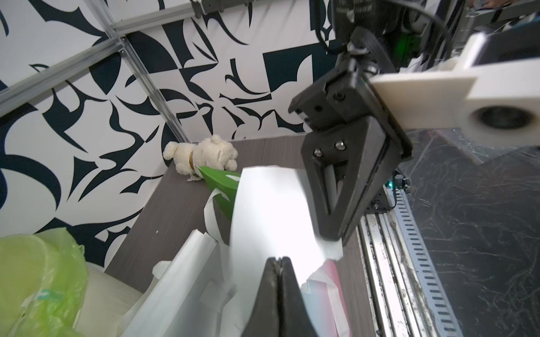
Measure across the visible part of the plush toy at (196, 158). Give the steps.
Real size ≈ 22.7 cm
Edges: (174, 162), (237, 152)
Apparent size = √((237 - 174)² + (162 - 152)²) = 64 px
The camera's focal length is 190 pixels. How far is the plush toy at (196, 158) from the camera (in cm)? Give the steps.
Distance from the camera = focal length · real size / apparent size = 190 · 22.7 / 64 = 67.4 cm
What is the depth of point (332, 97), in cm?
12.4
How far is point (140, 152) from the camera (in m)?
0.73
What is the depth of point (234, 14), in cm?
58.2
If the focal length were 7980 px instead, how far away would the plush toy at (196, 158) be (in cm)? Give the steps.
Distance from the camera = focal length · real size / apparent size = 7980 · 22.7 / 64 = 2830.4 cm
